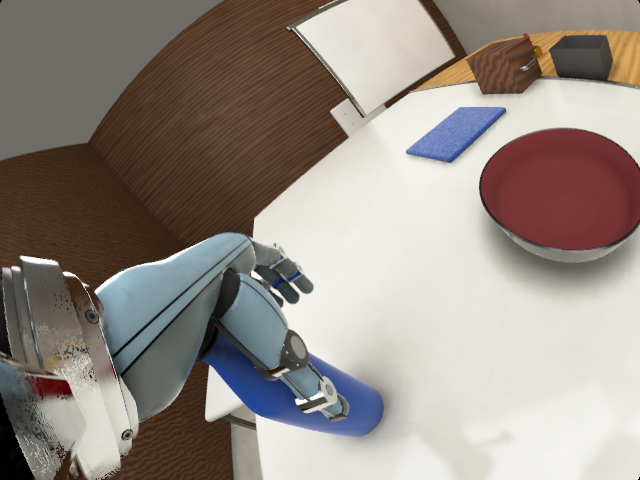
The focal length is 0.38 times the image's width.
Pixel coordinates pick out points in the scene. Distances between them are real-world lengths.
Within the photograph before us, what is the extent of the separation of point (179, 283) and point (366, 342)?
11.02 inches

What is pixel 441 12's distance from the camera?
1.776 meters

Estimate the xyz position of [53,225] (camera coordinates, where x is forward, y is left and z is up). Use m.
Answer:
(0.878, 1.775, 0.097)

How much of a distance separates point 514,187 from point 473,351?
0.241 metres

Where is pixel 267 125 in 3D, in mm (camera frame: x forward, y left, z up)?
(2060, 497, 1084)

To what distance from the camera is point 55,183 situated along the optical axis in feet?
3.269

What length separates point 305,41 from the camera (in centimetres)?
99.6

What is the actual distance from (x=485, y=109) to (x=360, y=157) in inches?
17.90

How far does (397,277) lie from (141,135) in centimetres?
259.0

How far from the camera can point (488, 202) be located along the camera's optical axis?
9.77 inches

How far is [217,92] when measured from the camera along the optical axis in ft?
5.929

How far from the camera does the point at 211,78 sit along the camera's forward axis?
5.681ft

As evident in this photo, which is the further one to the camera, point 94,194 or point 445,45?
point 94,194

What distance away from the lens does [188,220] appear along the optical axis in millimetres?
2231

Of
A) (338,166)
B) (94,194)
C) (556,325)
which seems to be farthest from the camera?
(94,194)

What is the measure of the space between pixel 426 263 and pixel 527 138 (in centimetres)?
26.3

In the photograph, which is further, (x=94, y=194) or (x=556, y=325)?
(x=94, y=194)

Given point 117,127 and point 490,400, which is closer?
point 490,400

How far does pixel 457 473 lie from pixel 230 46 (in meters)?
2.716

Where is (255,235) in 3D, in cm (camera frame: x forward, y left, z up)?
(95.3, 26.2, 1.8)

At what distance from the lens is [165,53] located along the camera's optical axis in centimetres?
147.5

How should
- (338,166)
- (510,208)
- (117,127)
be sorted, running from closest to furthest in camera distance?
(510,208), (338,166), (117,127)

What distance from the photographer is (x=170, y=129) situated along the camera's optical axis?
5.988ft
